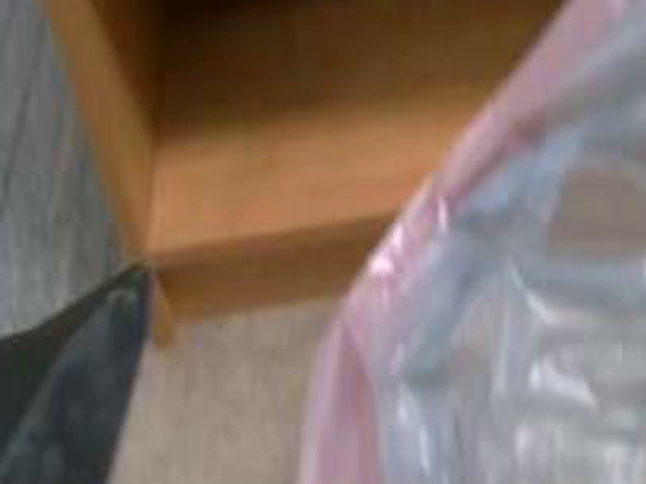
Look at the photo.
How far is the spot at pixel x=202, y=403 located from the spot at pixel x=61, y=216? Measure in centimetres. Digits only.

19.1

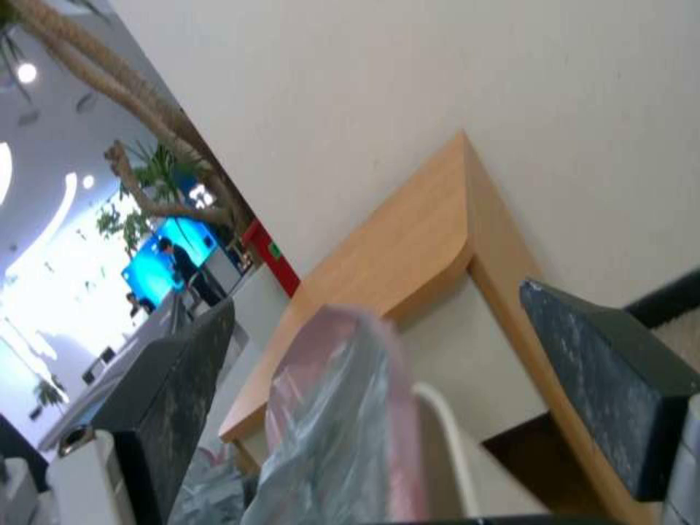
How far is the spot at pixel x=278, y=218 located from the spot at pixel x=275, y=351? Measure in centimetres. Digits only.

26.2

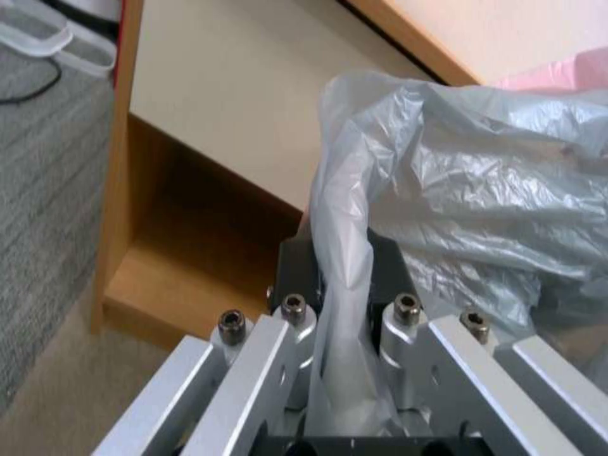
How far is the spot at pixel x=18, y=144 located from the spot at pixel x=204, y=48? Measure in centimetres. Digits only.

49.3

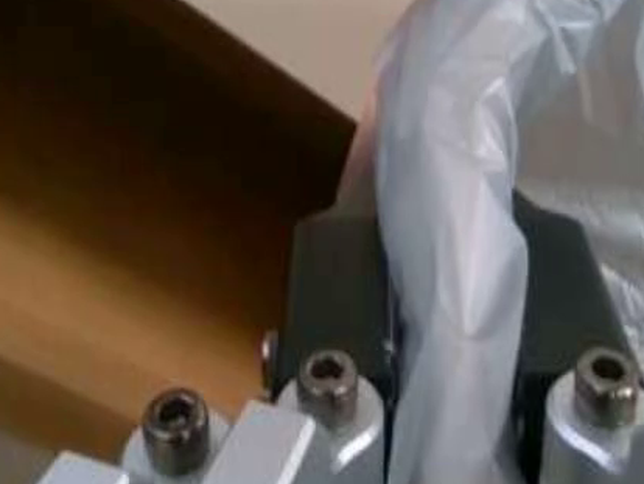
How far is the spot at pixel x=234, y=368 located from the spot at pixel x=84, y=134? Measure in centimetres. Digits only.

16.4

